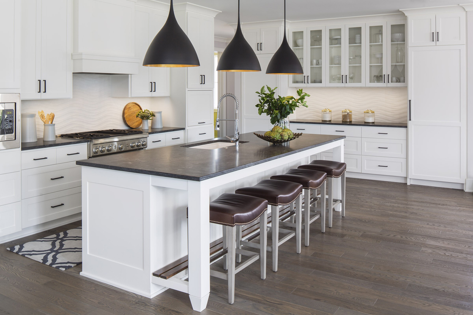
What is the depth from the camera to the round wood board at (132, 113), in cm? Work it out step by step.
Edge pixels: (132, 102), (132, 128)
Physical span parallel to the image plane ≈ 37.5 cm
Span in pixels = 128 − 102 = 26 px
Focal length ≈ 410 px
Distance from the camera = focal length × physical span / span in pixels = 410 × 37.5 / 26 = 591.3 cm
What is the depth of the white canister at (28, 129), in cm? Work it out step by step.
Edge pixels: (28, 113), (29, 142)
Physical span parallel to the image plane ≈ 30.7 cm
Span in pixels = √((29 − 28)² + (142 − 113)²) = 29 px
Distance from the camera = focal length × physical span / span in pixels = 410 × 30.7 / 29 = 434.0 cm
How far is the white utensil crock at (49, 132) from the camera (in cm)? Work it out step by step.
Edge pixels: (49, 123), (49, 140)
Physical span parallel to the image plane ≈ 18.5 cm
Span in pixels = 140 − 123 = 17 px
Distance from the camera = focal length × physical span / span in pixels = 410 × 18.5 / 17 = 446.2 cm
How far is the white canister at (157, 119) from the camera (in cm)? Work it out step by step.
Edge pixels: (157, 111), (157, 128)
Physical span parallel to the image plane ≈ 25.0 cm
Span in pixels = 128 − 111 = 17 px
Distance from the camera = focal length × physical span / span in pixels = 410 × 25.0 / 17 = 602.9 cm
